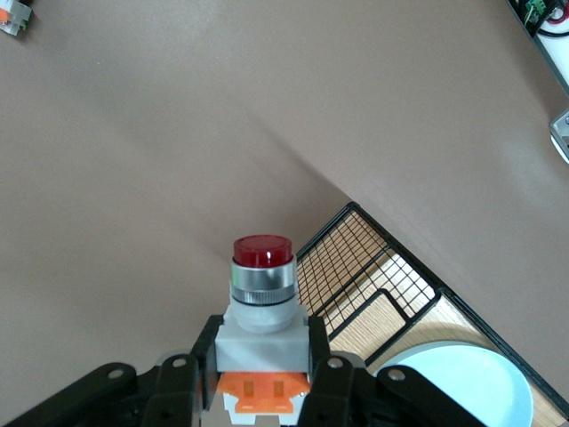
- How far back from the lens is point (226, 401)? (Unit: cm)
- 14.1 centimetres
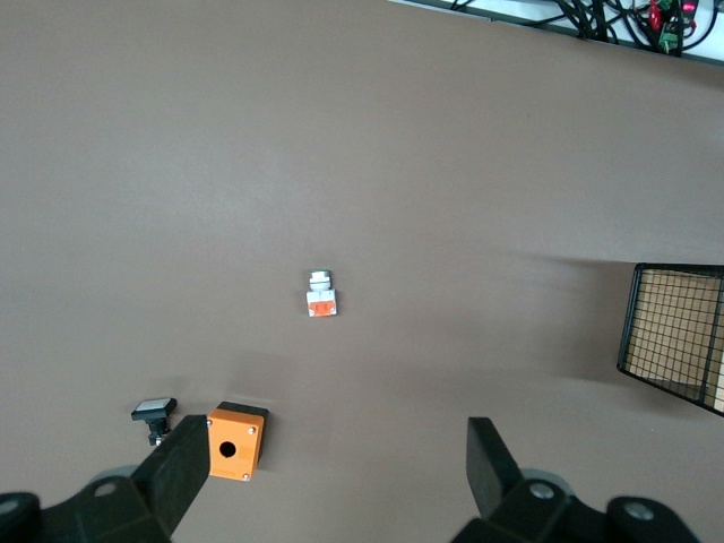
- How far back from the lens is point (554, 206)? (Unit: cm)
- 61.9 centimetres
